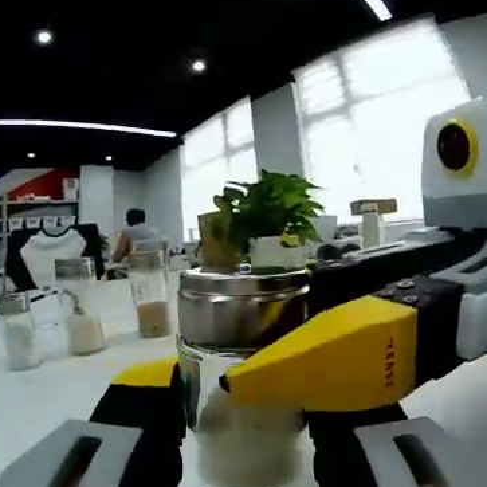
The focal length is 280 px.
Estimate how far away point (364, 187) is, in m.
2.294
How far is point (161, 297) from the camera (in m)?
0.366
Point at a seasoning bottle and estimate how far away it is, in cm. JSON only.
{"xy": [74, 271], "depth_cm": 28.1}
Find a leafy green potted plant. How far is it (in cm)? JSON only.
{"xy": [264, 218], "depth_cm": 90.9}
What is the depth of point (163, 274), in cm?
37.2
